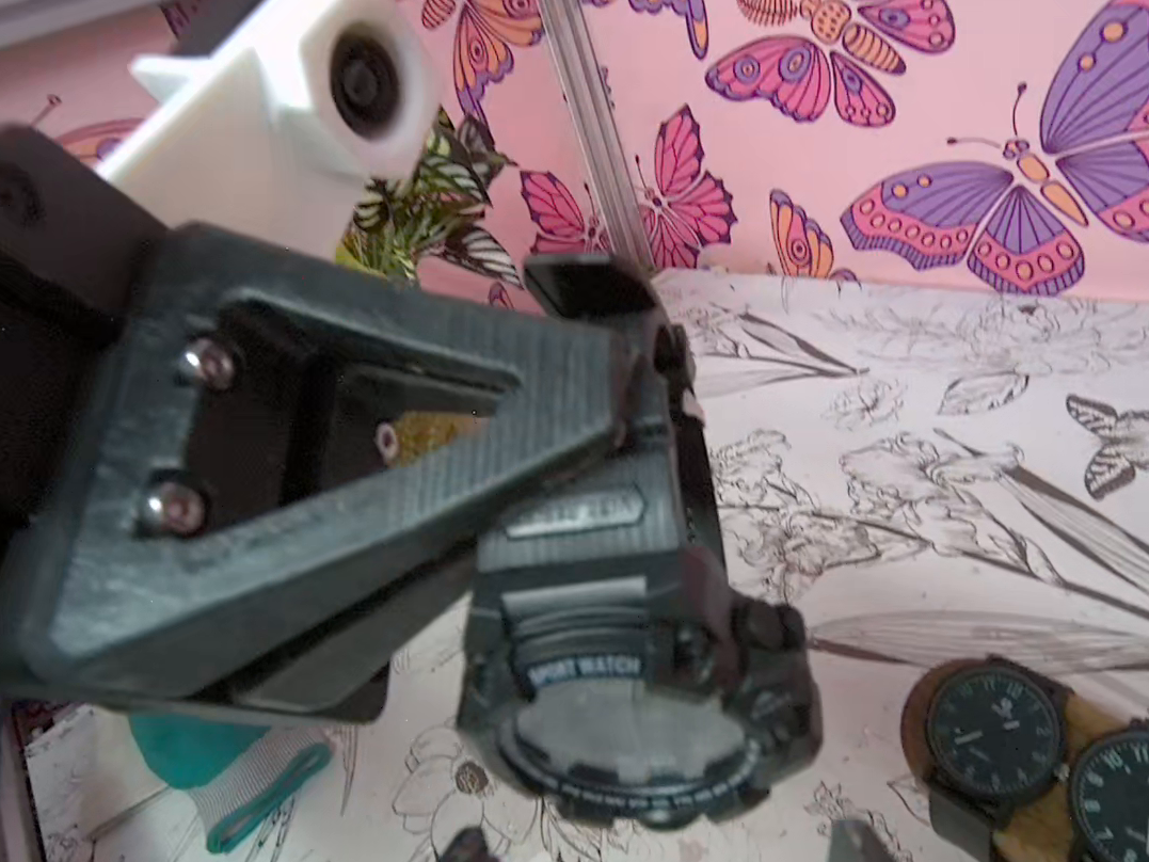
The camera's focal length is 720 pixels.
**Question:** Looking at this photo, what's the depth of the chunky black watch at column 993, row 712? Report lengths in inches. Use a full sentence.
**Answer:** The camera sees the chunky black watch at column 993, row 712 at a depth of 8.9 inches.

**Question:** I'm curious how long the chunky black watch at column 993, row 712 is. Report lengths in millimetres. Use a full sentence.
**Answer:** The overall length of the chunky black watch at column 993, row 712 works out to 57 millimetres.

